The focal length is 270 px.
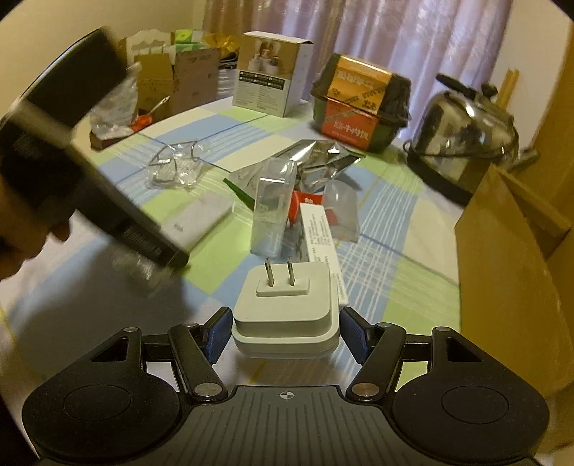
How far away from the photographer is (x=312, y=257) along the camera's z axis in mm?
225

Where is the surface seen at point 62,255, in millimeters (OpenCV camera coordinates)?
(-238, 8, 209)

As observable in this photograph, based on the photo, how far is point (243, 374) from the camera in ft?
0.594

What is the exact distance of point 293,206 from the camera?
0.306m

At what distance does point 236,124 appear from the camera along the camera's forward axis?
484 millimetres

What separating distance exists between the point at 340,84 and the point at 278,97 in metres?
0.154

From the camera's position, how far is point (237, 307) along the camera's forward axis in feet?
0.419

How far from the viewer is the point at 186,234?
243mm

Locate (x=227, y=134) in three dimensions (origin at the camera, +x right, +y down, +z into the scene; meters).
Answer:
(-0.110, -0.208, 0.449)

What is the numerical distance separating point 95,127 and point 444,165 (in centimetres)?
122.5

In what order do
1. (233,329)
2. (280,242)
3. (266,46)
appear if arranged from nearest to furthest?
(233,329)
(280,242)
(266,46)

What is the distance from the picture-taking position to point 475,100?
301 millimetres

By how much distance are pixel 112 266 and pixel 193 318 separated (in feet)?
0.332

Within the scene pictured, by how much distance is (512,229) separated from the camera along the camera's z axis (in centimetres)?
19.8

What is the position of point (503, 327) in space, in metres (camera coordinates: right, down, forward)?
(0.183, 0.067, 0.164)

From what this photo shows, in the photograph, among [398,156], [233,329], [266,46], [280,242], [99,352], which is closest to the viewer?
[99,352]

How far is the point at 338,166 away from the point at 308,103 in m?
0.440

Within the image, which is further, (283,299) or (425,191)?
(425,191)

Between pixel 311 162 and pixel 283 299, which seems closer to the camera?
pixel 283 299

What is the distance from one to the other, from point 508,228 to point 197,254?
32.1 centimetres

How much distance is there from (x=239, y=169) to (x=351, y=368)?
10.97 inches

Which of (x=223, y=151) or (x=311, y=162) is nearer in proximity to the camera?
(x=311, y=162)

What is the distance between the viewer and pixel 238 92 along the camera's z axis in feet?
1.758
